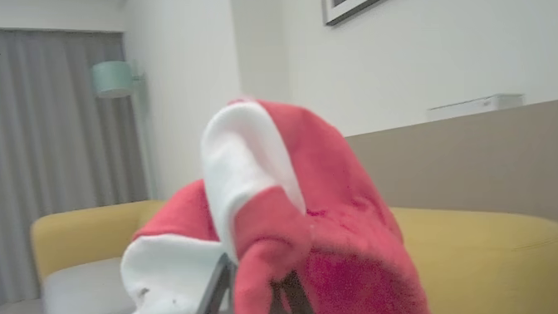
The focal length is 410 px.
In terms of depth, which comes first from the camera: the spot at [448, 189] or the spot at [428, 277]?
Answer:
The spot at [428, 277]
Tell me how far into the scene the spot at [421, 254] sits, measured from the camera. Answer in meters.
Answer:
0.77 meters
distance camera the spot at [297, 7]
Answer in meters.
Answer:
1.99 meters
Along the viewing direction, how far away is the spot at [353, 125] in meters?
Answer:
1.72 meters
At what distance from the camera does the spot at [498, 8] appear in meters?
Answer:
1.26 meters
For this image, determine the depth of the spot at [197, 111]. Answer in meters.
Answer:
2.33 meters
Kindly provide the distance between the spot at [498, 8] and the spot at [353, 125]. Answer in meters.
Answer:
0.63 meters
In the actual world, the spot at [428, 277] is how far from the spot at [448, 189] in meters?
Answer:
0.38 meters
